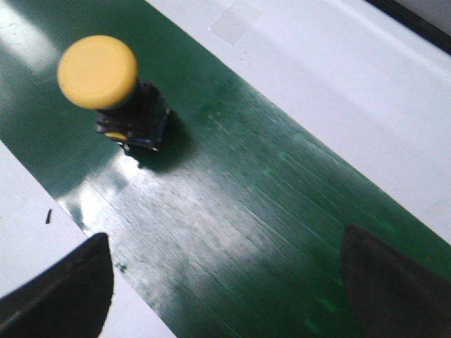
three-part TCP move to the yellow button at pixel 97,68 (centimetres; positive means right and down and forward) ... -6, -5, +6
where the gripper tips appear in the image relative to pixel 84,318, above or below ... above
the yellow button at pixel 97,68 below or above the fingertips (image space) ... above
